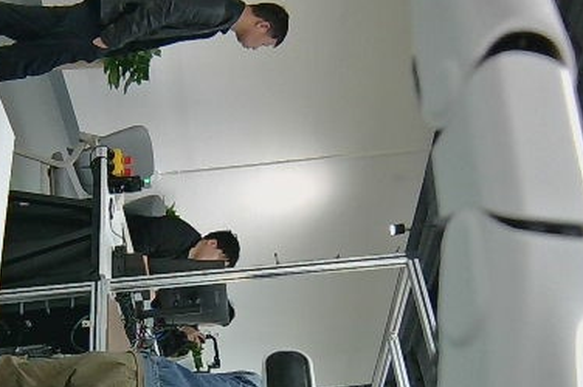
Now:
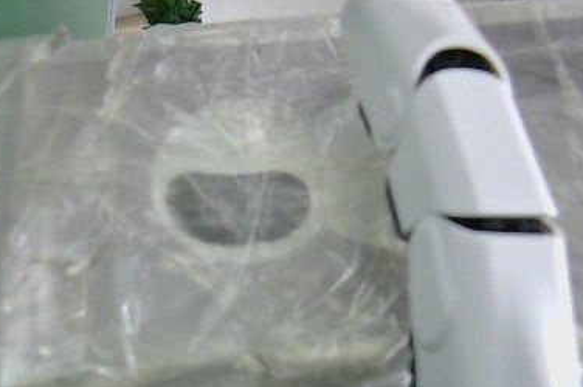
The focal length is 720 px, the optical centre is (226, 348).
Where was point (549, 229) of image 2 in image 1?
moved
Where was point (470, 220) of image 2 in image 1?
moved
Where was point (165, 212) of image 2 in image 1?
out of view
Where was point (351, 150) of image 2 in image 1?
out of view
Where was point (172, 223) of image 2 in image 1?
out of view
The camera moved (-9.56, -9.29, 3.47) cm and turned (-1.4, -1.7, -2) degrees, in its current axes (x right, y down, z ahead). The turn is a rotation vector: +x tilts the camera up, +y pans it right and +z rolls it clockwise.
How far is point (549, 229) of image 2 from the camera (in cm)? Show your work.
In image 1: it moved, so can't triangulate
Depth ≈ 12.2 cm
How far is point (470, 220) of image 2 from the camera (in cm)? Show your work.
In image 1: it moved, so can't triangulate
Depth ≈ 12.3 cm
